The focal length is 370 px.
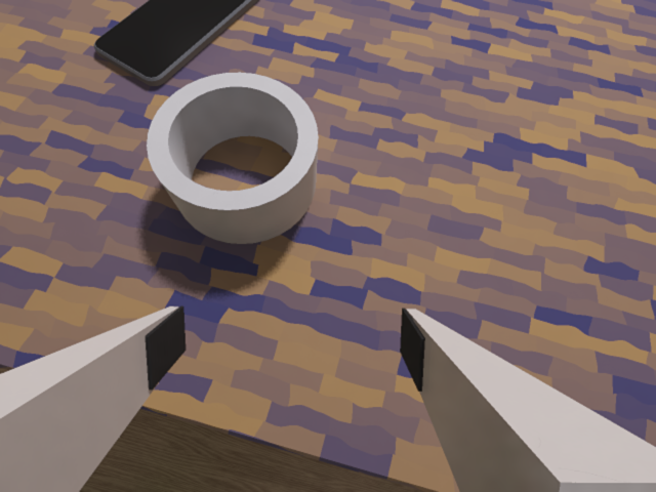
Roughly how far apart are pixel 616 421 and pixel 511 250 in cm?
11.4

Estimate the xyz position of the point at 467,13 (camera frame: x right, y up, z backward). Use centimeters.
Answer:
(13.0, 21.5, -34.5)

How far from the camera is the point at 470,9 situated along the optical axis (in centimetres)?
34.7

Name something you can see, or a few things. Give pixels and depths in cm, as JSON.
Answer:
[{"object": "phone", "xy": [166, 35], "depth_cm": 30.3}]

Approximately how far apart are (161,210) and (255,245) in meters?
0.07

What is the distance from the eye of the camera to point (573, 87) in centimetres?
31.7

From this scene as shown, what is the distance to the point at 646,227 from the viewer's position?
0.880 ft

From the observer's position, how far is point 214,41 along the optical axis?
0.31 metres

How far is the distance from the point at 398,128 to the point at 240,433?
236 millimetres

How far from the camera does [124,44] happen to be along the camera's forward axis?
29.7 centimetres

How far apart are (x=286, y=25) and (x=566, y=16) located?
26.3cm

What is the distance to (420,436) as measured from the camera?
0.21 metres

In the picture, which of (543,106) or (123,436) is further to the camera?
(123,436)

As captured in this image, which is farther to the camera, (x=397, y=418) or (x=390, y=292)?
(x=390, y=292)

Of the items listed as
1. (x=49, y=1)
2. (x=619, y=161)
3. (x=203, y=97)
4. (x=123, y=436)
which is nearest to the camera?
(x=203, y=97)

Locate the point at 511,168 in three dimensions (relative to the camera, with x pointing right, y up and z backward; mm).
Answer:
(139, 58, -281)

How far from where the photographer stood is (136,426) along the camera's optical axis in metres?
0.81

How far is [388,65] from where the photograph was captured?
0.32m
